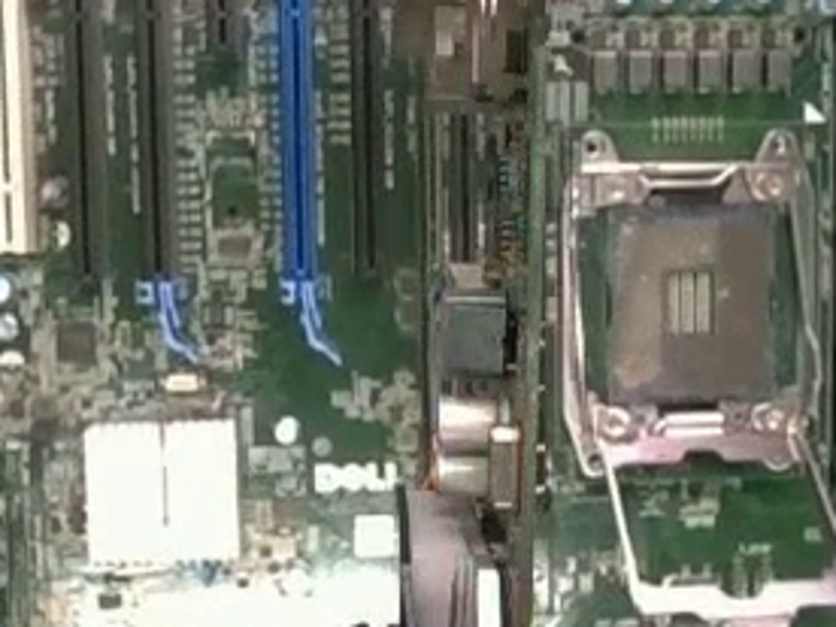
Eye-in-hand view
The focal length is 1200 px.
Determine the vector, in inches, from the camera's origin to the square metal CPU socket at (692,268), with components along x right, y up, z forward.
3.5, 0.5, 14.0

